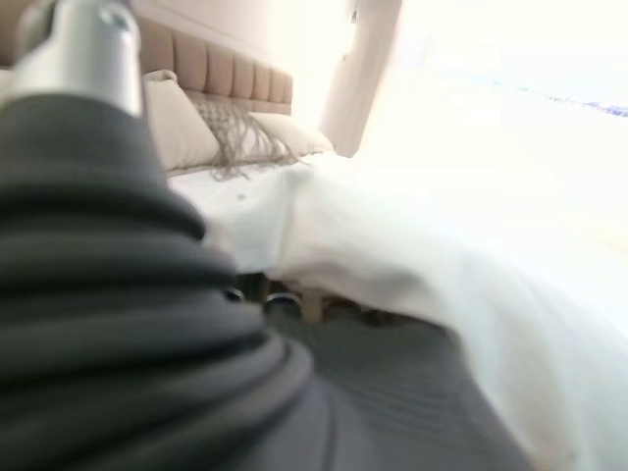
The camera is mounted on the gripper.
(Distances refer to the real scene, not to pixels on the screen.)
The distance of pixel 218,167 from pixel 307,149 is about 0.6 meters.
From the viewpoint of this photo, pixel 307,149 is 1.5 meters away.
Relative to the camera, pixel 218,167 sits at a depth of 1.0 meters.
